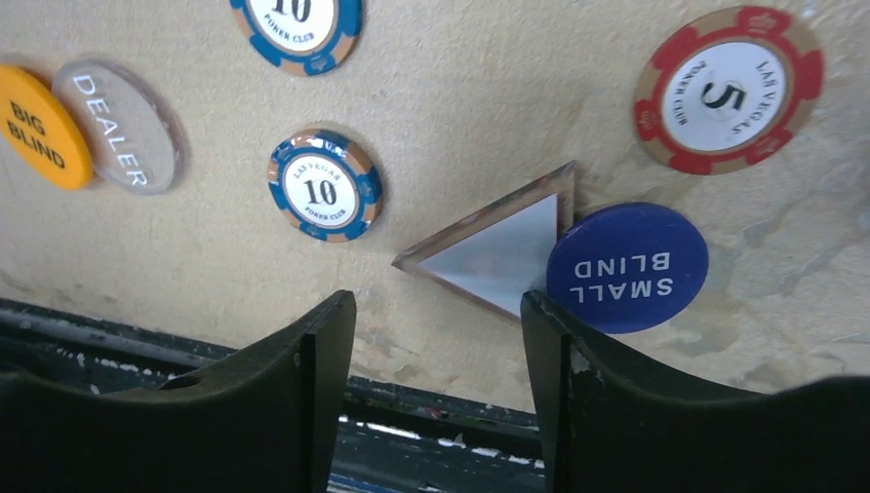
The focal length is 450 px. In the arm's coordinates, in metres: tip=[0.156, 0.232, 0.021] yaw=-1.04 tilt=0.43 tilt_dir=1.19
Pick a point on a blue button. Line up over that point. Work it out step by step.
Blue button: pixel (629, 259)
Where the gripper would land: (449, 275)
Gap right in the picture: about 0.056 m
Gap up in the picture: about 0.023 m
Picture right, in the arm's axes = (cos(yaw), sin(yaw)) = (cos(-1.04), sin(-1.04)) = (0.506, -0.862)
Picture up, in the arm's axes = (-sin(yaw), cos(yaw)) = (0.862, 0.506)
Move = gap right * picture right + gap up * picture up = 0.056 * (0.506, -0.862) + 0.023 * (0.862, 0.506) = (0.048, -0.037) m
Goal = tip + move = (0.156, 0.232) + (0.048, -0.037) = (0.204, 0.195) m
Distance to move = sqrt(0.048^2 + (-0.037)^2) = 0.061 m
Already lined up (within 0.02 m)? 0.061 >= 0.02, so no
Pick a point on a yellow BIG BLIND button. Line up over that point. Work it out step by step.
Yellow BIG BLIND button: pixel (40, 130)
Where the gripper would land: (449, 275)
Gap right in the picture: about -0.158 m
Gap up in the picture: about 0.044 m
Picture right, in the arm's axes = (cos(yaw), sin(yaw)) = (cos(-1.04), sin(-1.04)) = (0.506, -0.862)
Picture up, in the arm's axes = (-sin(yaw), cos(yaw)) = (0.862, 0.506)
Move = gap right * picture right + gap up * picture up = -0.158 * (0.506, -0.862) + 0.044 * (0.862, 0.506) = (-0.042, 0.158) m
Goal = tip + move = (0.156, 0.232) + (-0.042, 0.158) = (0.114, 0.390) m
Distance to move = sqrt((-0.042)^2 + 0.158^2) = 0.163 m
Already lined up (within 0.02 m)? 0.163 >= 0.02, so no
